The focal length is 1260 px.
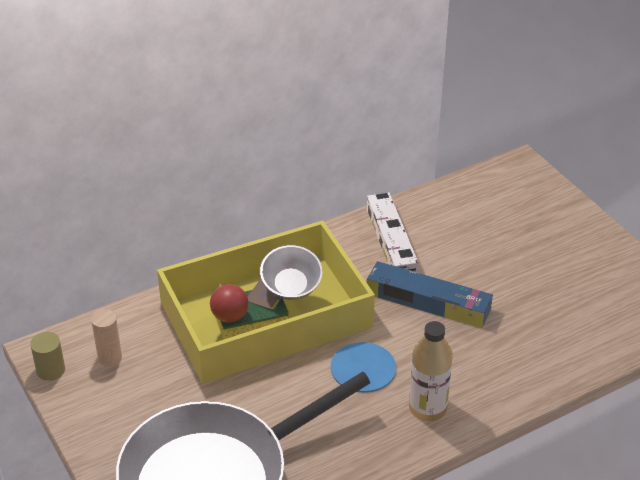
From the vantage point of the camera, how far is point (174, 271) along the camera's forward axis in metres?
2.075

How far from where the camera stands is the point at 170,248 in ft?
8.342

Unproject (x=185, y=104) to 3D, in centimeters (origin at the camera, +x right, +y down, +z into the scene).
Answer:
(-25.0, -25.2, 234.1)

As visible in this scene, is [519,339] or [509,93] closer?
[519,339]

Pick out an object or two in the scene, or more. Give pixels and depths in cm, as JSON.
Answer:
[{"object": "box", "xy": [391, 232], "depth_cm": 219.8}]

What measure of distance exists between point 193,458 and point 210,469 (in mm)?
33

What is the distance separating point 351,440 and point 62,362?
47.4cm

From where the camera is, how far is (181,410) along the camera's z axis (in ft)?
6.200

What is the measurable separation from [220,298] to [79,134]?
0.476 metres

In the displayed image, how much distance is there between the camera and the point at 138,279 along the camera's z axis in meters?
2.548

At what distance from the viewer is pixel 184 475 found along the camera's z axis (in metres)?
1.843

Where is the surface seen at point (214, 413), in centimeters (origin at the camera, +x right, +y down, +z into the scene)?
(-15.9, 26.1, 189.6)

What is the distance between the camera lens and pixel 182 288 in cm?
210.8

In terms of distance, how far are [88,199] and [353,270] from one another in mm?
582

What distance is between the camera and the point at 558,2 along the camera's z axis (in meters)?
4.446

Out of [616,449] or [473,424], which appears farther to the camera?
[616,449]

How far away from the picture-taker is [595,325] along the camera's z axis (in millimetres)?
2078
